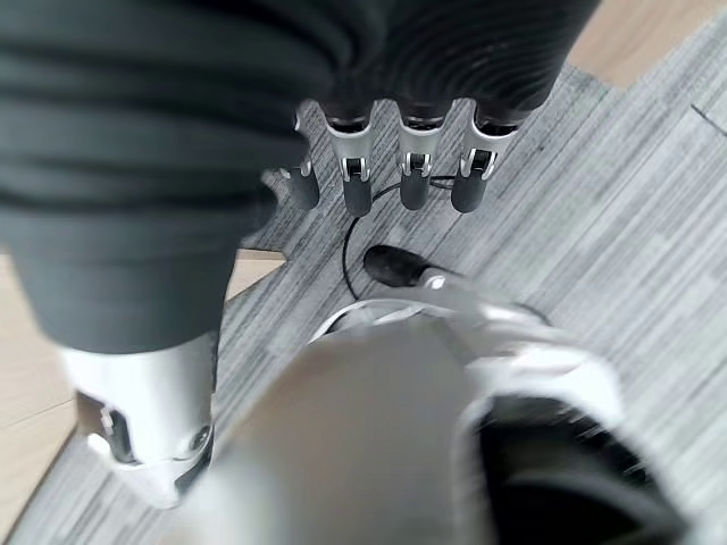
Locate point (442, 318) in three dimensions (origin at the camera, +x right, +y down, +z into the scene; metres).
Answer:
(0.050, 0.015, 0.185)

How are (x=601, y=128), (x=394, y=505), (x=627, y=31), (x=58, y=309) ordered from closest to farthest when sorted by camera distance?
1. (x=58, y=309)
2. (x=394, y=505)
3. (x=627, y=31)
4. (x=601, y=128)

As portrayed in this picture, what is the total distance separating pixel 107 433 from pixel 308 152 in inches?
2.88

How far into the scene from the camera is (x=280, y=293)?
650mm

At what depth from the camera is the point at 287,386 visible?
133mm

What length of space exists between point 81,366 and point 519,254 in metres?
0.64

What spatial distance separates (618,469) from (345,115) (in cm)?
17.0

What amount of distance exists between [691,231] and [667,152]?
5.19 inches

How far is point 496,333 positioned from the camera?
17.7cm

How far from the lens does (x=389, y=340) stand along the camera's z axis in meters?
0.15

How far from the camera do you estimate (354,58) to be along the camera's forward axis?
6.7cm

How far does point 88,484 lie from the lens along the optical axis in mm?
725

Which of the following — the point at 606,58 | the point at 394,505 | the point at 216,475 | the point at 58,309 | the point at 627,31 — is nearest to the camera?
the point at 58,309

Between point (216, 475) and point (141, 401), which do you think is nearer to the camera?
point (141, 401)

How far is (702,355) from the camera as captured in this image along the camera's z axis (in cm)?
59.7

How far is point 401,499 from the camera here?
0.09 m

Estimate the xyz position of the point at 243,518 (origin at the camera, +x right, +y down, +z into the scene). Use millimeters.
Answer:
(-28, 62, 99)

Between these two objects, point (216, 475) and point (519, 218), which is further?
point (519, 218)

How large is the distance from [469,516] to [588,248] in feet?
2.09

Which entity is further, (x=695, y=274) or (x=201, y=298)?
(x=695, y=274)

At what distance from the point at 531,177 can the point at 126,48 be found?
25.98 inches

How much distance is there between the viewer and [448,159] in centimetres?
60.0

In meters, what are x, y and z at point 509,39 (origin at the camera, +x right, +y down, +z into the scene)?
(0.031, -0.047, 0.067)
